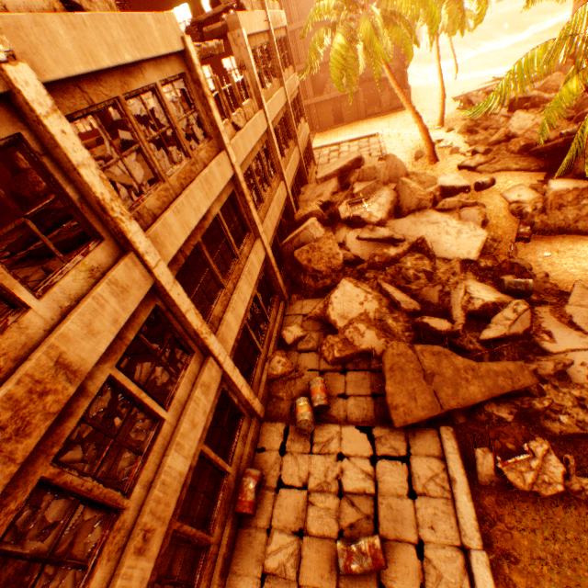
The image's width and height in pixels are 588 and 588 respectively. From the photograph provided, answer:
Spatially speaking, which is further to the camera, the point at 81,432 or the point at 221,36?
the point at 221,36

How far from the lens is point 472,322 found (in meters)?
9.21

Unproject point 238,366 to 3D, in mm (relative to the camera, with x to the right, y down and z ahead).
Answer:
(-1972, 2559, 10430)

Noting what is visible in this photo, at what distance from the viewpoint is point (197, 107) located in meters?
7.62

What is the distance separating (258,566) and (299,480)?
1895mm

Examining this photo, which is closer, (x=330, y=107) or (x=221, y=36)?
(x=221, y=36)

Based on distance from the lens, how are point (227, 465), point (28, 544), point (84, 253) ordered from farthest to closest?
1. point (227, 465)
2. point (28, 544)
3. point (84, 253)

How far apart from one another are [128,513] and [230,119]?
1018cm

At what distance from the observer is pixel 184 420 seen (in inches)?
229

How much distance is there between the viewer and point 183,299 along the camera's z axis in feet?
19.6

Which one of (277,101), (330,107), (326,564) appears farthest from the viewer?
(330,107)

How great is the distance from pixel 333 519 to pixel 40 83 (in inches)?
369

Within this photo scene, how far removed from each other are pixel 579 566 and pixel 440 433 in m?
2.99

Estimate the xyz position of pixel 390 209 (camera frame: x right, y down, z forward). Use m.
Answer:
(4.48, -3.97, 13.72)

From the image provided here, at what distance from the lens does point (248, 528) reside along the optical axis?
7117 millimetres

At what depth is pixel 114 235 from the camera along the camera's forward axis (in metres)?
4.77

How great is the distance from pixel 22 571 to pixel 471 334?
11036 millimetres

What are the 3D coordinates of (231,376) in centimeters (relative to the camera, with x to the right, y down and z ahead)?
(-160, 210, 750)

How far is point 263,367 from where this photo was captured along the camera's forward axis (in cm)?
997

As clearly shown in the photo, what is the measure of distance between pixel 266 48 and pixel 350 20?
5666 mm

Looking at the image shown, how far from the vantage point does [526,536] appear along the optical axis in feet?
19.6

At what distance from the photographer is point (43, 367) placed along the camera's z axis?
3.50m

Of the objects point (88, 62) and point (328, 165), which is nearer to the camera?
point (88, 62)
